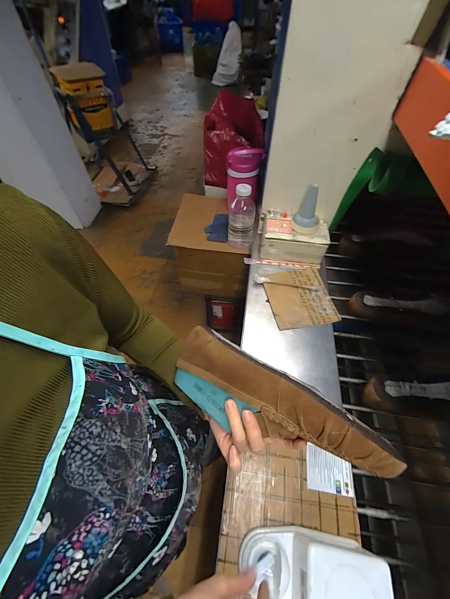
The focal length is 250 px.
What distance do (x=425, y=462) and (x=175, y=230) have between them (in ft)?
3.361

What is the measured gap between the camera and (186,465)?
14.16 inches

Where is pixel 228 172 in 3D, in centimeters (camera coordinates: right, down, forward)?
(1.4, -46.0, 90.0)

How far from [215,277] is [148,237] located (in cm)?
129.6

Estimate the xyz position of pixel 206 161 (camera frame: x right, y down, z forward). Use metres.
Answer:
(-0.084, -0.630, 1.128)

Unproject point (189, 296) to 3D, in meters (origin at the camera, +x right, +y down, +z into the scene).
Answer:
(-0.246, -0.019, 1.714)

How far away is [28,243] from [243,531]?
528 mm

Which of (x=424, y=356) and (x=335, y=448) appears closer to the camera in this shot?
(x=335, y=448)

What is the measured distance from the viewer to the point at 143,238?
2.155 meters

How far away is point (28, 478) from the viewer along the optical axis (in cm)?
16.6

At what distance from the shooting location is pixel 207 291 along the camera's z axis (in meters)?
1.189

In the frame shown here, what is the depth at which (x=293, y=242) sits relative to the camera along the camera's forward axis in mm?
748

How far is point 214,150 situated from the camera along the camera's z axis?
103.1 cm

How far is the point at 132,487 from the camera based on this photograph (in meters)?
0.216

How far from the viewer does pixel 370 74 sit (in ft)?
1.646

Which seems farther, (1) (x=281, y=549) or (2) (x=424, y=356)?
(2) (x=424, y=356)

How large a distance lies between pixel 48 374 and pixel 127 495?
12.2cm

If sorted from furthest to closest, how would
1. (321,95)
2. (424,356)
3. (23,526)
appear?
(424,356) → (321,95) → (23,526)

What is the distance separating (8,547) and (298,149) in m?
0.822

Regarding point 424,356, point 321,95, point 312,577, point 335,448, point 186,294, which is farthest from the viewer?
point 186,294

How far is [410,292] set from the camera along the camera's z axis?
2.757 ft

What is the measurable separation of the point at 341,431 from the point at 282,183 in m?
0.690

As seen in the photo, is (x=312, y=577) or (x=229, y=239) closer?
(x=312, y=577)
